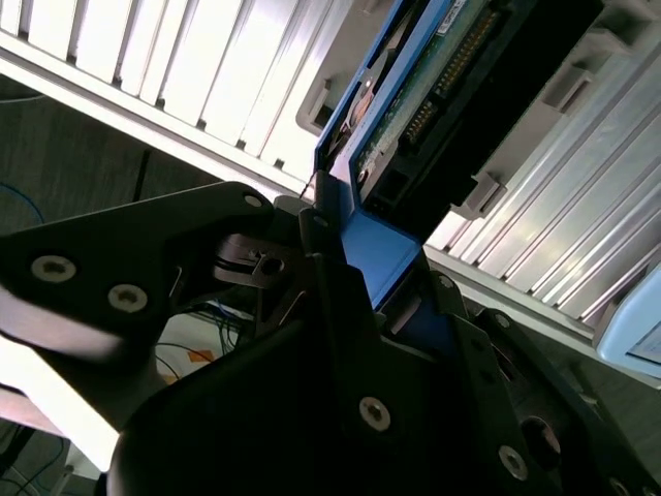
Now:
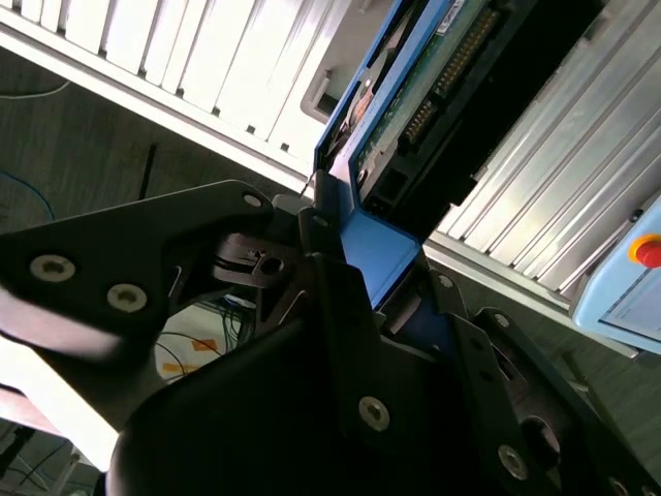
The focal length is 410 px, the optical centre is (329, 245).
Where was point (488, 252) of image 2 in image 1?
[503, 278]
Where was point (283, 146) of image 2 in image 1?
[277, 162]
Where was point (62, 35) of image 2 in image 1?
[25, 39]
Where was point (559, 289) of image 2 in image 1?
[581, 317]
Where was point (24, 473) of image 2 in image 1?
[18, 485]
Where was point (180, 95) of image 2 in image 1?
[160, 107]
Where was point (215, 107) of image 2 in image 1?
[200, 120]
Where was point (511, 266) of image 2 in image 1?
[529, 292]
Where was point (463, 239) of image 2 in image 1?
[476, 264]
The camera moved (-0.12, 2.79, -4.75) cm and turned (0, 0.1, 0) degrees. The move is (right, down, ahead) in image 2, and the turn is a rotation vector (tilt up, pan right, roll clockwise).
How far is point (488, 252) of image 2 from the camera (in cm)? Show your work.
Same point in image 1: (503, 278)
Lens distortion: small
With the camera's turn undone = (503, 278) rotated by (0, -0.1, 0) degrees = (502, 278)
Shift in y = 278 − 252 = 26 px
Pixels from centre = 278 − 245 = 33 px
Depth = (focal length × move down − pixels from centre × move ahead) / shift = (410 × 2.79 − 33 × (-4.75)) / 26 = (1143.9 − (-156.75)) / 26 = 1300.65 / 26 = 50.0 cm
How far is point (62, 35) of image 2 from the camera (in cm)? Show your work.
Same point in image 1: (25, 39)
Lens distortion: small
With the camera's turn undone = (25, 39) rotated by (0, -0.1, 0) degrees = (24, 39)
Shift in x = 24 − 62 = -38 px
Pixels from centre = 24 − 329 = -305 px
Depth = (focal length × move right − pixels from centre × move ahead) / shift = (410 × (-0.12) − (-305) × (-4.75)) / (-38) = (-49.2 − 1448.75) / (-38) = -1497.95 / (-38) = 39.4 cm
